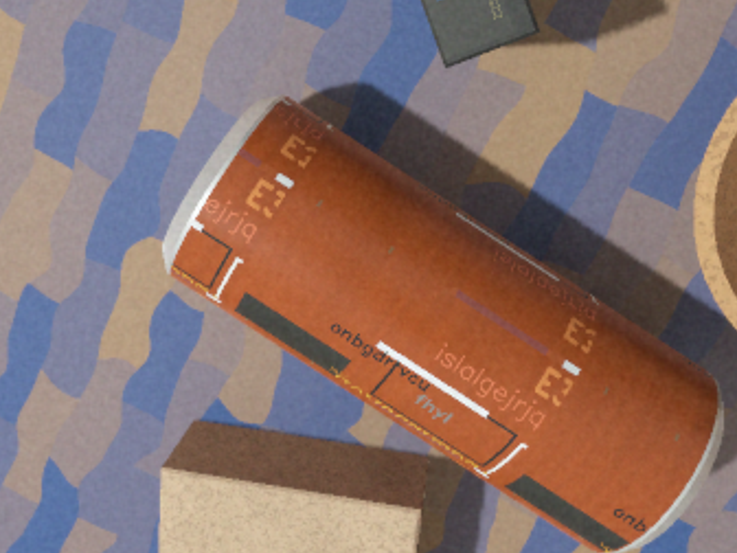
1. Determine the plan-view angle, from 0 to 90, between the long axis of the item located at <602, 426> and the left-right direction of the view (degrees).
33
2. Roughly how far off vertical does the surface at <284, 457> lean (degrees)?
0
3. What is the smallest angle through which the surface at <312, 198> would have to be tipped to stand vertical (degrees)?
54
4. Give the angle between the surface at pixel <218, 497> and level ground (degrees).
0
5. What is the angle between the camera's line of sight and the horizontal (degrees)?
71
